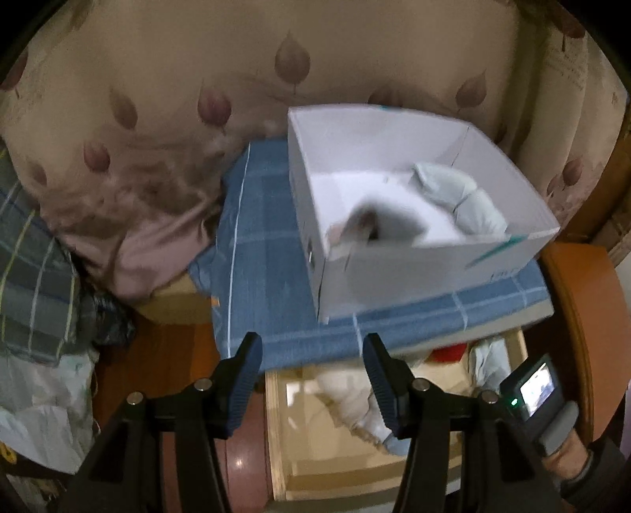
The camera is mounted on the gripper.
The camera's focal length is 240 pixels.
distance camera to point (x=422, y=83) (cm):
27.5
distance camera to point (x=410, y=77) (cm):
27.0
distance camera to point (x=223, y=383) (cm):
7.8
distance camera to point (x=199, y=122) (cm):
33.0
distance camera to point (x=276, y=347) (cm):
22.3
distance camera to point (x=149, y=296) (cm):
49.4
